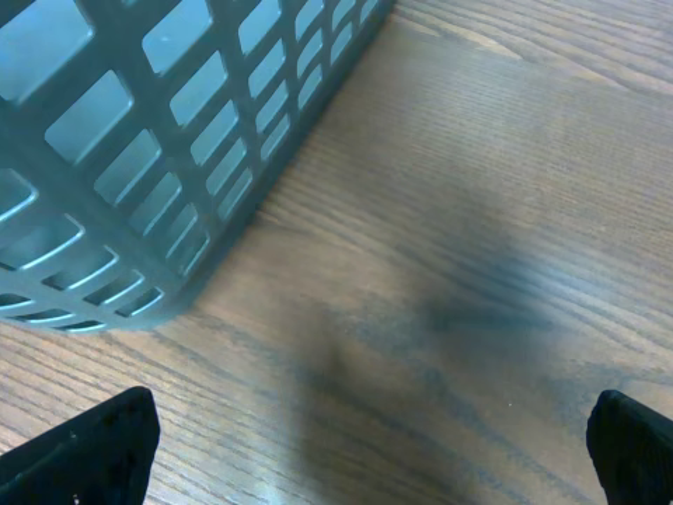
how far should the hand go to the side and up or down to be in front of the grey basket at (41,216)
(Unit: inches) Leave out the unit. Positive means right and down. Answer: [-3.2, -1.2]
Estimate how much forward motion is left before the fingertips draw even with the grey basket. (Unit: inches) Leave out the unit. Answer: 1.3
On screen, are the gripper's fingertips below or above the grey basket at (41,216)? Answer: below
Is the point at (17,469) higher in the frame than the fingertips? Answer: no
